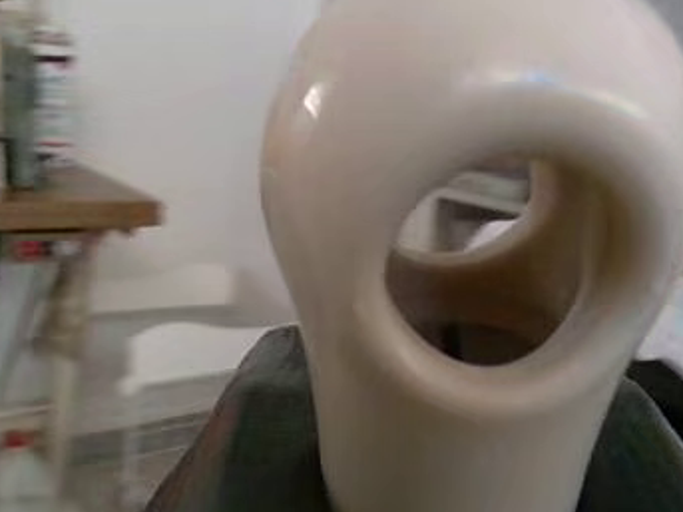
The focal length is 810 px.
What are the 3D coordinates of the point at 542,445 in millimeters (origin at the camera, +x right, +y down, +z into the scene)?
(14, 14, 56)

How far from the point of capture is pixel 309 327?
0.188 ft

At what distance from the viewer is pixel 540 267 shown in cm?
6.7

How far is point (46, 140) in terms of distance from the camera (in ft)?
3.772

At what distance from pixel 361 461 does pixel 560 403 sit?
0.049 feet

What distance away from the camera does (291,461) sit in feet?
0.211

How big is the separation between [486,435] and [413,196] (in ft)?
0.057

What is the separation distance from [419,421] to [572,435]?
1.2 cm

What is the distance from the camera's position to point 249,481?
6.2 cm

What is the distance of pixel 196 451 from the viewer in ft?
0.221

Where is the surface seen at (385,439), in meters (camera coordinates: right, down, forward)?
(0.003, 0.013, 0.057)

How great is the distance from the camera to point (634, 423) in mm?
68

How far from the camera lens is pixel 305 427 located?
6.7cm

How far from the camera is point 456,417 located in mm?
55

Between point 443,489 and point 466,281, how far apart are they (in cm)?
2.0

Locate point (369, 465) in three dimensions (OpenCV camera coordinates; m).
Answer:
(0.002, 0.015, 0.059)
